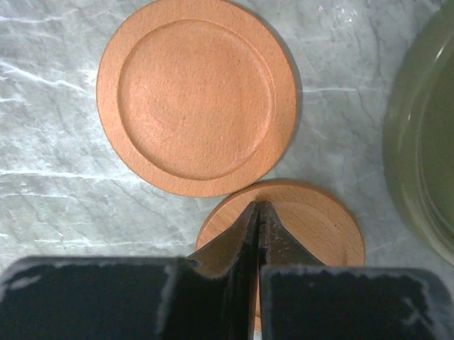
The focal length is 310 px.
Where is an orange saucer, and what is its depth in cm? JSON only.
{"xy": [197, 88], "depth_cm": 13.8}
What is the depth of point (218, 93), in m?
0.139
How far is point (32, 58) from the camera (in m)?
0.137
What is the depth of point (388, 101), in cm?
14.7
